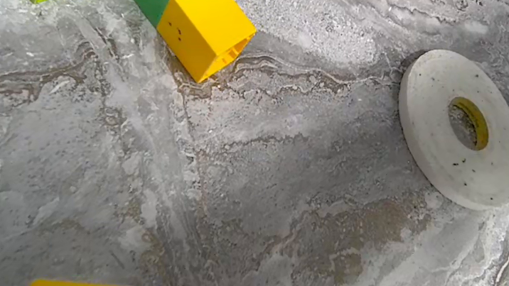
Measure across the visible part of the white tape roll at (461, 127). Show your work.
Physical size ≈ 12.0 cm
Opposite edges: (434, 50), (485, 209)
Size in pixels = √((485 − 434)² + (209 − 50)²) = 167 px
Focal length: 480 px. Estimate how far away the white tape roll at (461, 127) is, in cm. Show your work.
Distance from the camera = focal length × physical size / size in pixels = 480 × 12.0 / 167 = 34.5 cm
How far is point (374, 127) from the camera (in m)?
0.33
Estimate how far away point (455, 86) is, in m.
0.37
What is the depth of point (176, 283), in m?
0.23
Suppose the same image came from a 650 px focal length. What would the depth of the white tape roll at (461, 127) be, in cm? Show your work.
Distance from the camera = focal length × physical size / size in pixels = 650 × 12.0 / 167 = 46.7 cm
